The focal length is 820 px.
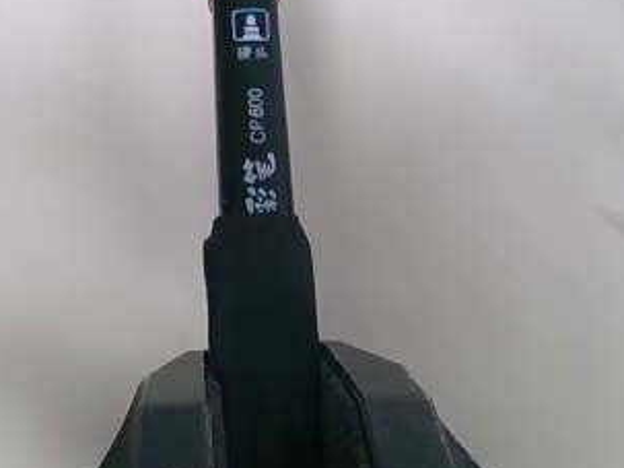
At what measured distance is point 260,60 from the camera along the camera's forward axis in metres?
0.11

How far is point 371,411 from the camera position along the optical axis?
0.08m

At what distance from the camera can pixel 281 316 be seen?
94 millimetres

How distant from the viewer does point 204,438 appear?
2.79 inches

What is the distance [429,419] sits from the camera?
7.6 centimetres

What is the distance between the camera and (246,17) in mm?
112

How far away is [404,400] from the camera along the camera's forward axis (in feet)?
0.26
